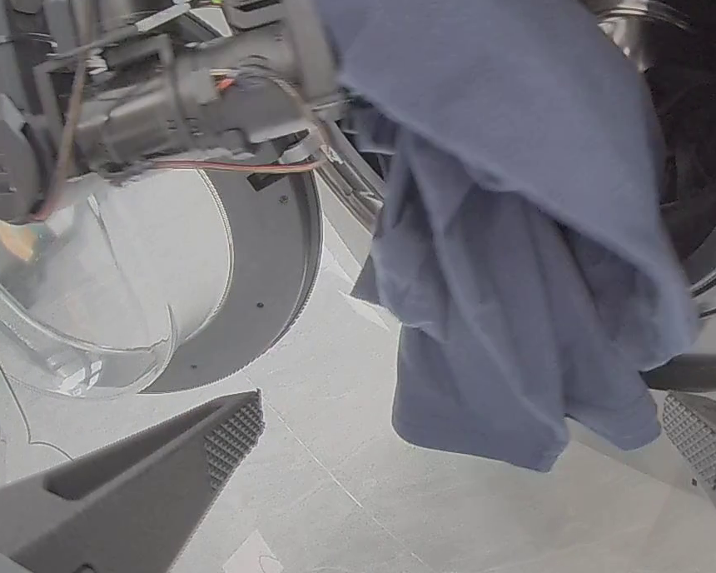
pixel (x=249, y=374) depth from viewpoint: 36.6 in
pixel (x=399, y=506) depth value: 22.7 in
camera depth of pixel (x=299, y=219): 15.7 in
